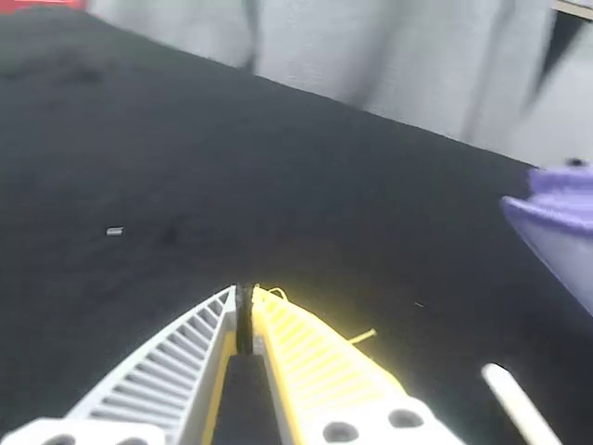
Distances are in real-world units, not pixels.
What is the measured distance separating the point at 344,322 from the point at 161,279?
0.121 meters

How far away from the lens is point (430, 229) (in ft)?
1.063

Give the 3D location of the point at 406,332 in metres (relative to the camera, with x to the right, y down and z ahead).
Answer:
(0.066, 0.065, 0.253)

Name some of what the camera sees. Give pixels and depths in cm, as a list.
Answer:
- pale grey wall [389,56]: 48.1 cm

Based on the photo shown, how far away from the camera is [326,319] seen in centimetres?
25.5

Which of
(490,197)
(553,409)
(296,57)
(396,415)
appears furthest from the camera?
(296,57)

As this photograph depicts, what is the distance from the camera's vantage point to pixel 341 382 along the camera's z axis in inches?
3.53

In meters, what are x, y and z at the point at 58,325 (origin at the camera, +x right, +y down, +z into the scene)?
(-0.137, 0.058, 0.242)

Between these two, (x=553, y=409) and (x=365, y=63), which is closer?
(x=553, y=409)

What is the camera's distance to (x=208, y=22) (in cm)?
53.4

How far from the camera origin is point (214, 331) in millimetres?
109

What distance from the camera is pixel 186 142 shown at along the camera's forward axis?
39.1 centimetres

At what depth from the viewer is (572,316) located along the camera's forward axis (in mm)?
266

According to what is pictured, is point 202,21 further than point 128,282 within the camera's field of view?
Yes

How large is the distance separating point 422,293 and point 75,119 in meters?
0.346

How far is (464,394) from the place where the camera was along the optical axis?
0.739 ft

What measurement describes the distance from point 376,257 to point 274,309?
18.4cm

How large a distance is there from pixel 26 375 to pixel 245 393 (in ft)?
0.376
